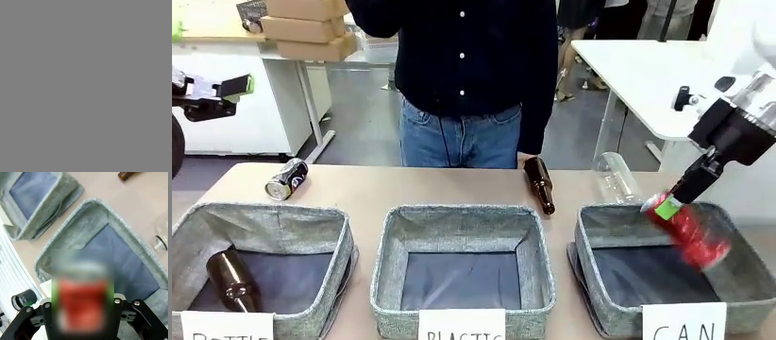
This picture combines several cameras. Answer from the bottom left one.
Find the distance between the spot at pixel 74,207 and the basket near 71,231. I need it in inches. 3.3 in.
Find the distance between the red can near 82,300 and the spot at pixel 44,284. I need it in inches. 8.3 in.
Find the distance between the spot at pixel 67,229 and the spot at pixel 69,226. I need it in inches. 0.5 in.
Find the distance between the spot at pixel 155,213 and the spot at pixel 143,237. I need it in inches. 2.6 in.
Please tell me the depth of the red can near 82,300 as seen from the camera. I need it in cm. 8.9 cm.
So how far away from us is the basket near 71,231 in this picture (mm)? 270 mm.
